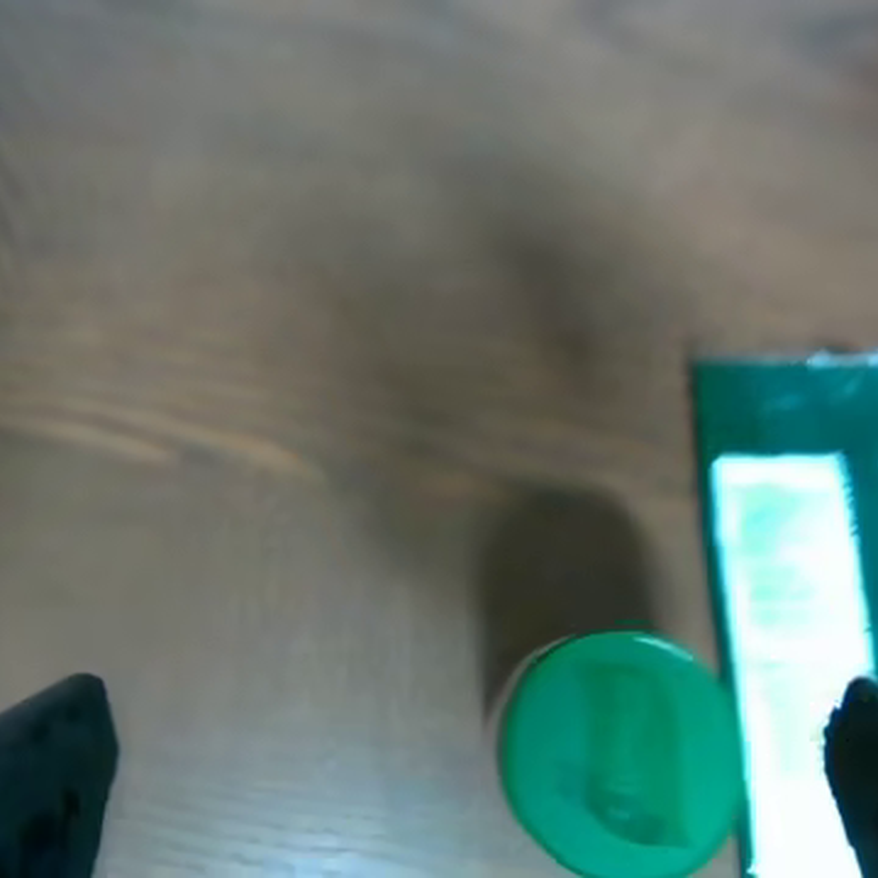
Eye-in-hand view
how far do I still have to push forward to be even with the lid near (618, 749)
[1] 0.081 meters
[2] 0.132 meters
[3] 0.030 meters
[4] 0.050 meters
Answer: 1
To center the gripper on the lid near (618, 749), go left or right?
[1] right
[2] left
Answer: 1
